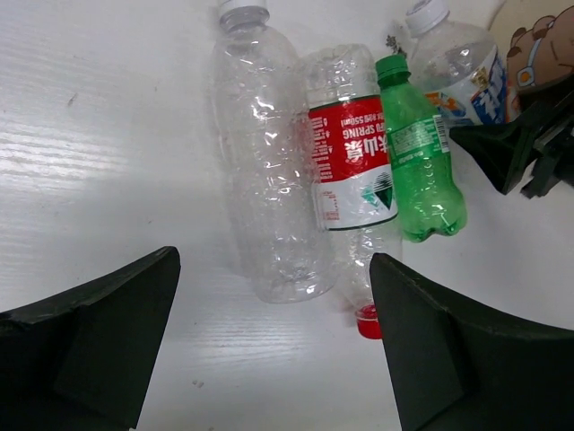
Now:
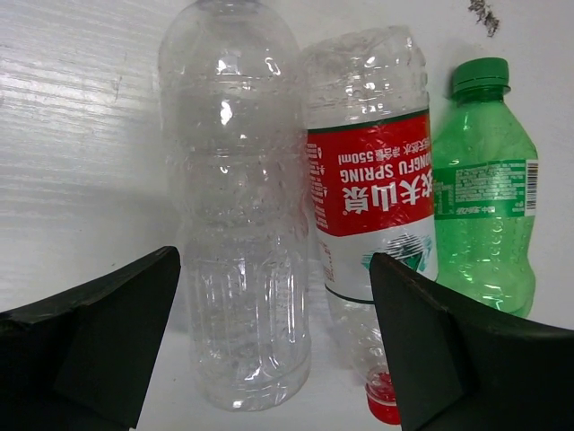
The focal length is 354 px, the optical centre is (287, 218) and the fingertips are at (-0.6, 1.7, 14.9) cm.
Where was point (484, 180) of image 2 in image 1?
[410, 135]
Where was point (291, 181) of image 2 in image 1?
[302, 147]
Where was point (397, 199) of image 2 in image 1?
[378, 148]
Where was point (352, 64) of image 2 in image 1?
[333, 67]
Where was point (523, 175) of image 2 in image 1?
[433, 126]
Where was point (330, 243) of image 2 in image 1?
[335, 188]
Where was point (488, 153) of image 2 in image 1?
[408, 117]
